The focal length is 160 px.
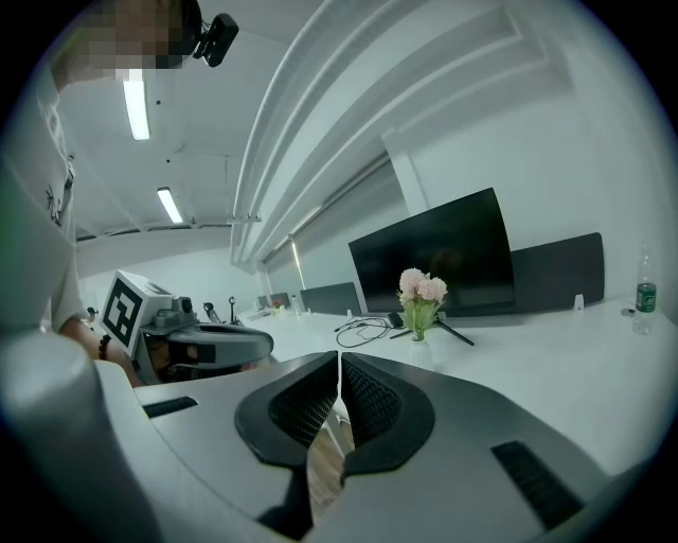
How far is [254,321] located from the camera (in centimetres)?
169.4

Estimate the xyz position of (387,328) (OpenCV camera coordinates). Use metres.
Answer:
(0.239, 0.290, 0.747)

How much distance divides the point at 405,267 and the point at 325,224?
1.101 meters

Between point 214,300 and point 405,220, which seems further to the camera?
point 214,300

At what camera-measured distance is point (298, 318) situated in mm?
1418

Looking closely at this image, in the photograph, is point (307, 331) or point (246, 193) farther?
point (246, 193)

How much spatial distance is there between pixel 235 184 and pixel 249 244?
1073 millimetres

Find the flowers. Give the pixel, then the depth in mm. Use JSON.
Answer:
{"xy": [421, 288], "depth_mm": 332}

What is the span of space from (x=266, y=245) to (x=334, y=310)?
6.233 feet

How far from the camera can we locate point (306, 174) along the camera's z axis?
48.62 inches

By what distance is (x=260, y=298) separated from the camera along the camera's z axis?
2.860m

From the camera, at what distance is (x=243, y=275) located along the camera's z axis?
3.276 metres

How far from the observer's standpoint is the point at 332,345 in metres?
0.733

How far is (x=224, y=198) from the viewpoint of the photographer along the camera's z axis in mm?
2472

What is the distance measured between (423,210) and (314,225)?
1215 millimetres

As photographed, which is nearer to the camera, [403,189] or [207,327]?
[207,327]

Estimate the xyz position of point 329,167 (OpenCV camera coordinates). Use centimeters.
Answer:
(-6.6, -76.0, 106.1)

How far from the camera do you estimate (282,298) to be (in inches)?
74.48
